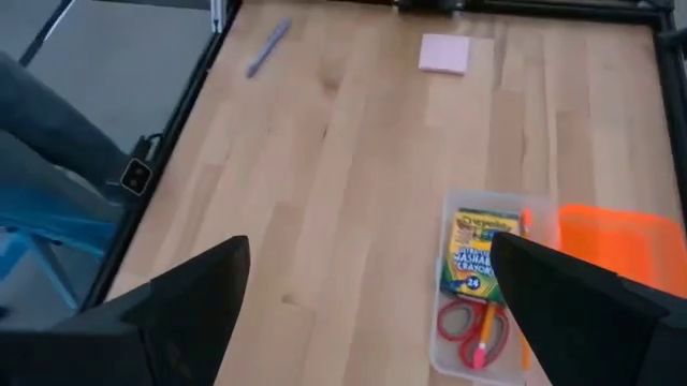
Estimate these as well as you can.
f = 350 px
Operator: So is the yellow-green crayon box at [471, 252] left of the fingers, or right of them?
Robot: right
Operator: How far to the side of the end effector does the orange pencil at [485, 329] lie? Use centimeters.
Robot: right 15 centimetres
Operator: Along the gripper's pointing direction, how far is the fingertip plane from the yellow-green crayon box at [471, 252]? Use centimeters.
Robot: approx. 26 centimetres
